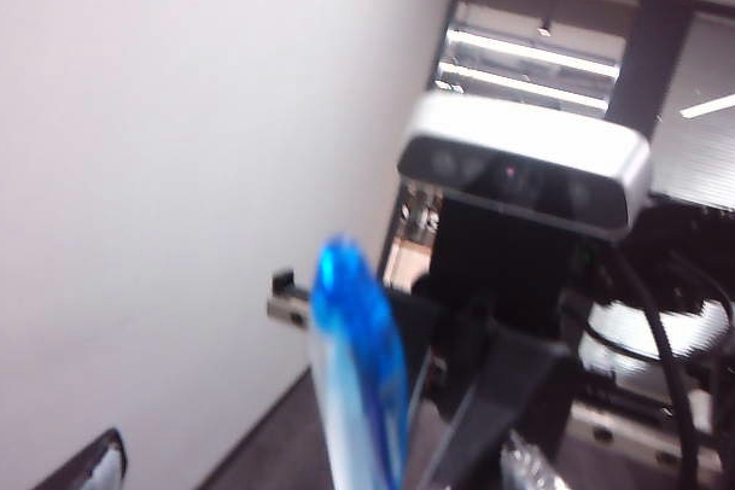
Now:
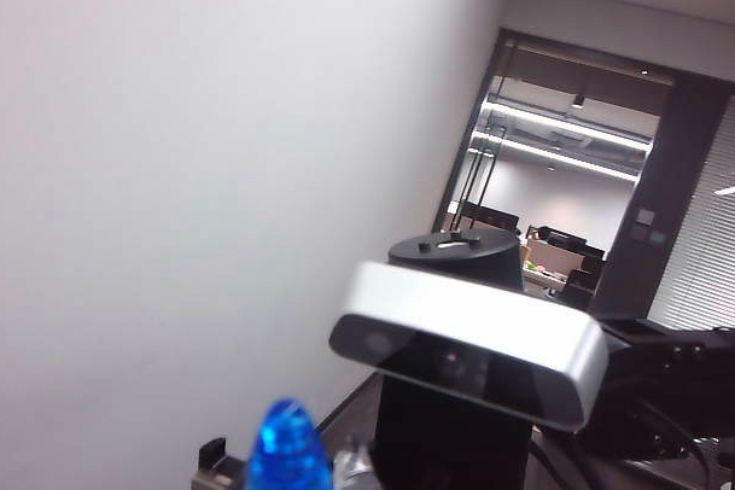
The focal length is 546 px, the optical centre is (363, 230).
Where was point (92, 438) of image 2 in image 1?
[77, 395]
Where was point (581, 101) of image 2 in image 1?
[548, 27]
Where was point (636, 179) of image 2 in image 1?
[605, 104]
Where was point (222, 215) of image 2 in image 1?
[186, 166]
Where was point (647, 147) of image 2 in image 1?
[614, 71]
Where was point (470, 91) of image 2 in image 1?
[435, 20]
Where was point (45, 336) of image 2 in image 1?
[15, 299]
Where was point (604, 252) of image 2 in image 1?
hidden
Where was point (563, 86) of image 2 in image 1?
[529, 11]
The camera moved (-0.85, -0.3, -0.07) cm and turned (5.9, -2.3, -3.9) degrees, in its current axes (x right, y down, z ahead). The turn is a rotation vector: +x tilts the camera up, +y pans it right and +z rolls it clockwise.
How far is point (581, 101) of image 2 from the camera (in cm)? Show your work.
In image 1: (548, 27)
Lens distortion: small
With the camera's turn undone = (548, 27) rotated by (-5.9, 2.3, 3.9) degrees = (578, 100)
Disparity in x = 578 - 581 = -3 px, too small to triangulate
Depth by eye ~ 170.0 cm
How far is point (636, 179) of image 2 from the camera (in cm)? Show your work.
In image 1: (605, 104)
Lens distortion: small
With the camera's turn undone = (605, 104) rotated by (-5.9, 2.3, 3.9) degrees = (634, 178)
Disparity in x = 634 - 636 = -2 px, too small to triangulate
Depth by eye ~ 165.1 cm
